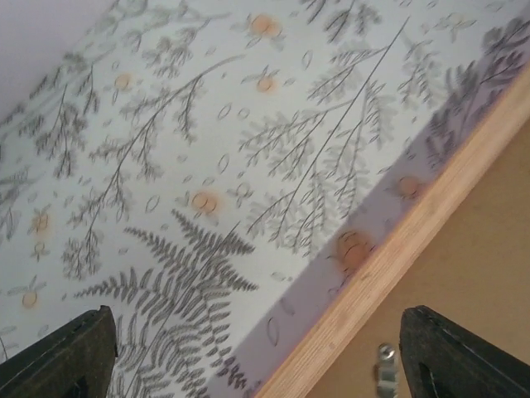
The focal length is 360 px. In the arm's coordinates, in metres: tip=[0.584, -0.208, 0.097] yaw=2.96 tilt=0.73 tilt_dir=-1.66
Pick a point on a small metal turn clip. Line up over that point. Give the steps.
Small metal turn clip: at (387, 381)
Spot straight below the gripper: (272, 318)
Error right in the picture: about 0.051 m
Error up in the picture: about -0.027 m
Picture right, in the arm's axes = (cos(yaw), sin(yaw)) = (cos(2.96), sin(2.96)) = (-0.984, 0.181)
Picture up, in the arm's axes = (-sin(yaw), cos(yaw)) = (-0.181, -0.984)
Move = error right * picture right + error up * picture up = 0.051 * (-0.984, 0.181) + (-0.027) * (-0.181, -0.984) = (-0.045, 0.036) m
New position = tip + move = (0.584, -0.208) + (-0.045, 0.036) = (0.539, -0.172) m
Distance to move = sqrt((-0.045)^2 + 0.036^2) = 0.058 m
Lined up already (within 0.02 m)? 0.058 >= 0.02, so no
